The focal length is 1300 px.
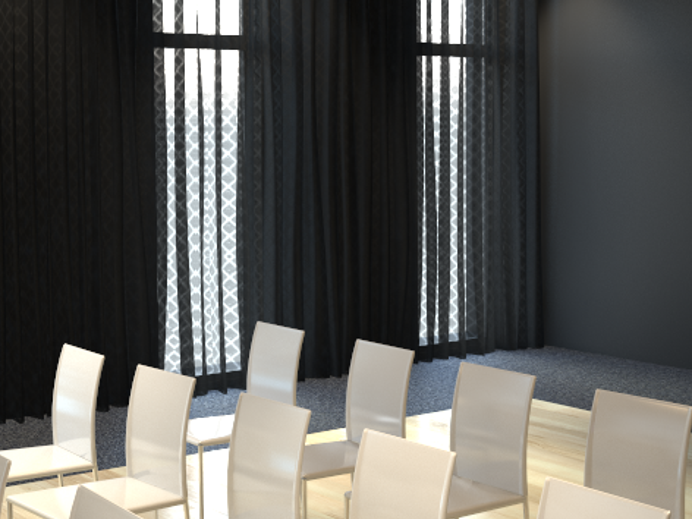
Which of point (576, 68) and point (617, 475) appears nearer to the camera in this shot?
point (617, 475)

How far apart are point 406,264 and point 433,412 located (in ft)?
5.21

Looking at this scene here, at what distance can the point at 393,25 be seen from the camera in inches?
363

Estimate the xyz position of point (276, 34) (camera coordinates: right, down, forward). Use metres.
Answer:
(-0.46, -1.49, 8.57)

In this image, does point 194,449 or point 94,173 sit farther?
point 94,173

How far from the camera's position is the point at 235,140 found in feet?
27.7

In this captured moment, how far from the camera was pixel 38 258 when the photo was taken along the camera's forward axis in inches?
300

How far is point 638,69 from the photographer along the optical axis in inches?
379

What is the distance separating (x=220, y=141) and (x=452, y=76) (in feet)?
6.99

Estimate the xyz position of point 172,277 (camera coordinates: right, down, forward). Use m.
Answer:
(-1.11, 0.12, 8.28)

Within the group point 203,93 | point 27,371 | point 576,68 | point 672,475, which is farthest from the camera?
point 576,68

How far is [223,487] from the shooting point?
20.8 feet

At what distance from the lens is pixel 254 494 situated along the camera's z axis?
4.16 m

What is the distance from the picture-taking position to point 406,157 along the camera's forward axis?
929 cm

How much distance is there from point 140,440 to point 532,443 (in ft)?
10.3

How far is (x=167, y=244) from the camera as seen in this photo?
27.2 ft

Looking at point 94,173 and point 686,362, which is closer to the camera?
point 94,173

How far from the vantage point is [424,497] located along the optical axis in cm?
353

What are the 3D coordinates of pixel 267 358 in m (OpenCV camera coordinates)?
(-0.35, 0.44, 5.75)

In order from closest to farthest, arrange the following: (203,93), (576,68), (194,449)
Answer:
(194,449) < (203,93) < (576,68)

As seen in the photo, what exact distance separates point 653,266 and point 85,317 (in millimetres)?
4241

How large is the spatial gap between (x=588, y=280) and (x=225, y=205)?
10.3ft

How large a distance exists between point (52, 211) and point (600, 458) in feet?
14.7
